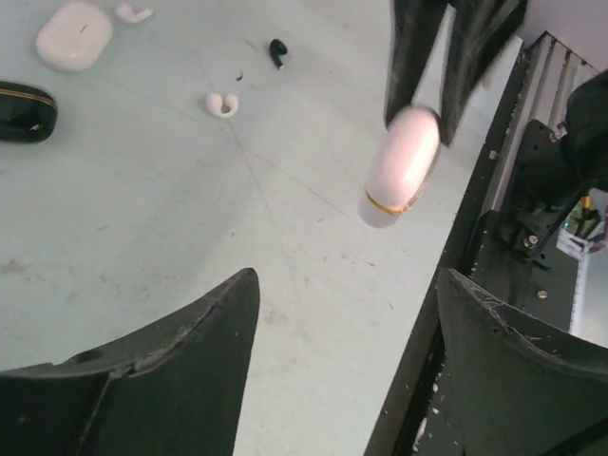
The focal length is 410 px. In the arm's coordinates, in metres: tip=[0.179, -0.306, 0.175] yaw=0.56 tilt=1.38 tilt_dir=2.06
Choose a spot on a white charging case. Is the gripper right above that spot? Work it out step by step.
White charging case: at (73, 37)
Going straight down, the gripper lands at: (270, 359)
Error right in the image ≈ -0.179 m
Error up in the image ≈ 0.226 m
Image right, in the arm's axes = (cos(yaw), sin(yaw)) = (cos(0.56), sin(0.56)) = (0.847, 0.531)
Image up, in the arm's axes = (-sin(yaw), cos(yaw)) = (-0.531, 0.847)
Move = error right * image right + error up * image up = -0.179 * (0.847, 0.531) + 0.226 * (-0.531, 0.847) = (-0.272, 0.096) m
Target = tip + move = (0.179, -0.306) + (-0.272, 0.096) = (-0.093, -0.210) m
Length of the move = sqrt((-0.272)^2 + 0.096^2) = 0.288 m
Lined up (within 0.02 m)? 0.288 >= 0.02, so no
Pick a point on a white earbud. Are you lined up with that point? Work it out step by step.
White earbud: at (222, 106)
Going straight down, the gripper lands at: (270, 359)
Error right in the image ≈ -0.064 m
Error up in the image ≈ 0.211 m
Image right, in the arm's axes = (cos(yaw), sin(yaw)) = (cos(0.56), sin(0.56)) = (0.847, 0.531)
Image up, in the arm's axes = (-sin(yaw), cos(yaw)) = (-0.531, 0.847)
Move = error right * image right + error up * image up = -0.064 * (0.847, 0.531) + 0.211 * (-0.531, 0.847) = (-0.166, 0.145) m
Target = tip + move = (0.179, -0.306) + (-0.166, 0.145) = (0.013, -0.161) m
Length of the move = sqrt((-0.166)^2 + 0.145^2) = 0.220 m
Lined up (within 0.02 m)? 0.220 >= 0.02, so no
